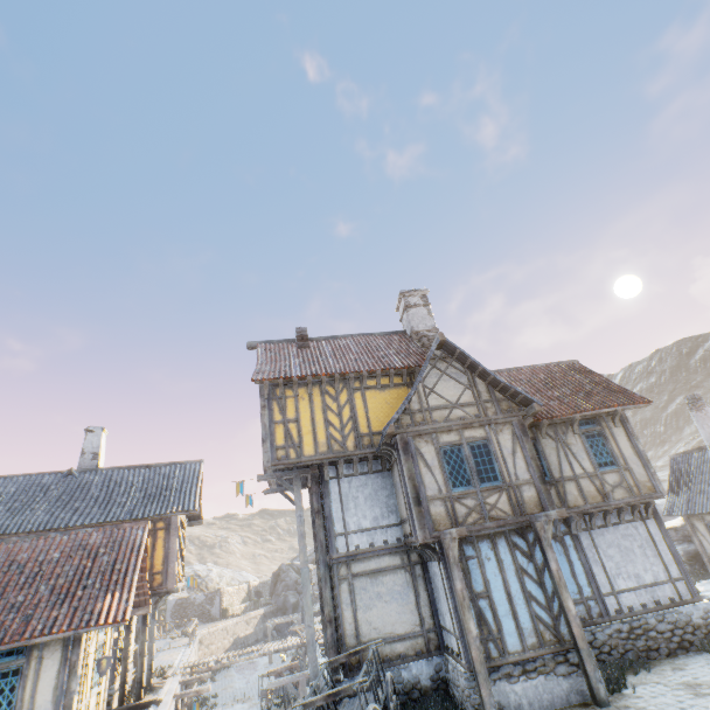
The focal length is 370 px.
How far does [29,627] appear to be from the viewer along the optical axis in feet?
33.9

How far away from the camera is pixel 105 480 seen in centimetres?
1861

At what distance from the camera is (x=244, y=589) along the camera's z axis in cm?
4712

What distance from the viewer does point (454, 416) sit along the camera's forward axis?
1187 centimetres

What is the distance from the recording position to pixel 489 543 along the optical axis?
10.3 meters

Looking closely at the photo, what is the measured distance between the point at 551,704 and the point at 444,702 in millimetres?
2565

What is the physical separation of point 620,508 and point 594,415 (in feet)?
10.2

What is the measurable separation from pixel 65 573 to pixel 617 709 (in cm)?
1571

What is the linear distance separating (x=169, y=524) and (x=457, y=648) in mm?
13576

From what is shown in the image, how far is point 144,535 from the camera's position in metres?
13.7

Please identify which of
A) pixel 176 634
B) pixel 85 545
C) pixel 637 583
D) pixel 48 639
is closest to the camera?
pixel 48 639

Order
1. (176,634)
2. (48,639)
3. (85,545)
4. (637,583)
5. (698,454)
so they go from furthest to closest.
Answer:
(176,634) > (698,454) > (85,545) > (637,583) > (48,639)

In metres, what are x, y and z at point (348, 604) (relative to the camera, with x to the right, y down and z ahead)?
(-0.18, 7.55, 11.06)

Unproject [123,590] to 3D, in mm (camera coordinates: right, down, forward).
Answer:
(-7318, 7510, 11709)

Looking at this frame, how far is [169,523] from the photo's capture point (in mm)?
17257

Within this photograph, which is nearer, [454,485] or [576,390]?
[454,485]

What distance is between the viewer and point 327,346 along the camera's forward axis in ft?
53.7

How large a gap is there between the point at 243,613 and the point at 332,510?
3944cm

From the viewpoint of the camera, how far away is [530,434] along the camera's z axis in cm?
1286

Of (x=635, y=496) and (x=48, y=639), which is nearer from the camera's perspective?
(x=48, y=639)

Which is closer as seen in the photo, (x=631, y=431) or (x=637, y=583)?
(x=637, y=583)

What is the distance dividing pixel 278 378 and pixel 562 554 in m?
10.9

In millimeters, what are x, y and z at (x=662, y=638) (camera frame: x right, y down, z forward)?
(8849, 8183, 10463)
